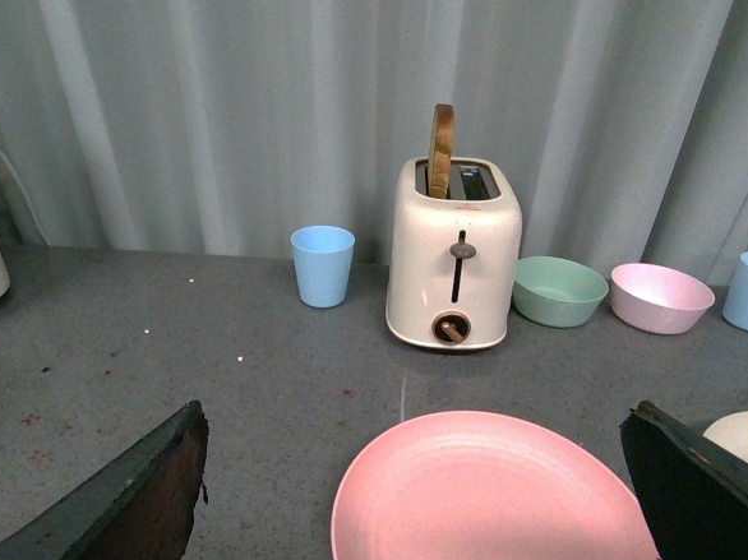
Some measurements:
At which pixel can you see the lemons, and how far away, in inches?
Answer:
not found
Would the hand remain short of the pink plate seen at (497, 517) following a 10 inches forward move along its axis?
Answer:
nope
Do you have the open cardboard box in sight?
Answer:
nope
